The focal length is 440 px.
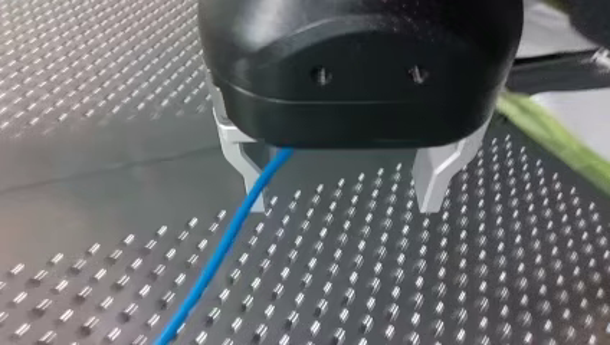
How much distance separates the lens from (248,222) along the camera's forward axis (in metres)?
0.30

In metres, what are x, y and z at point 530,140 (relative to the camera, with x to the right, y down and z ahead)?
(0.222, -0.046, 0.443)

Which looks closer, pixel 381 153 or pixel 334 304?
pixel 334 304

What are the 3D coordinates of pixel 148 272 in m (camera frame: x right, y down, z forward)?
(-0.096, 0.051, 0.260)

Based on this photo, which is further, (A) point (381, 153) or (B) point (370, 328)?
(A) point (381, 153)

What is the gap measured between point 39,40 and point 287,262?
1.119ft

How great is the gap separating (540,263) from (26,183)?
36.4cm

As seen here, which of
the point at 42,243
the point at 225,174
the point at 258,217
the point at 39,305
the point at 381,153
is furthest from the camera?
the point at 381,153

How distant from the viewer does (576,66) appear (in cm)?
62.2

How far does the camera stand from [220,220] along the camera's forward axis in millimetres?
299

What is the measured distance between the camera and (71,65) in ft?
1.33

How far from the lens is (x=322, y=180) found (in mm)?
347

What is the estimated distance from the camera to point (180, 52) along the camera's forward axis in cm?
45.2

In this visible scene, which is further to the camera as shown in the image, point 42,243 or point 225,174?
point 225,174

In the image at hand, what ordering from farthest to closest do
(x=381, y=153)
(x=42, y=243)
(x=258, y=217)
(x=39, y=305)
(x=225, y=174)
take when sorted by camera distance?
(x=381, y=153) → (x=225, y=174) → (x=258, y=217) → (x=42, y=243) → (x=39, y=305)

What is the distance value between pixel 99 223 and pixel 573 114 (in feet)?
1.60

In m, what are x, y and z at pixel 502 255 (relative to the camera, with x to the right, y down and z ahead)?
(0.141, 0.051, 0.321)

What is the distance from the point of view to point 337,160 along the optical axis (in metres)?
0.37

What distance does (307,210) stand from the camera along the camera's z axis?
31.9 centimetres

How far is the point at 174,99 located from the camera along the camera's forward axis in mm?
391

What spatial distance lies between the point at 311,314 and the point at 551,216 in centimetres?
23.0

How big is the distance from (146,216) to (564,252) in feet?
1.01

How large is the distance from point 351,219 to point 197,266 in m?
0.12
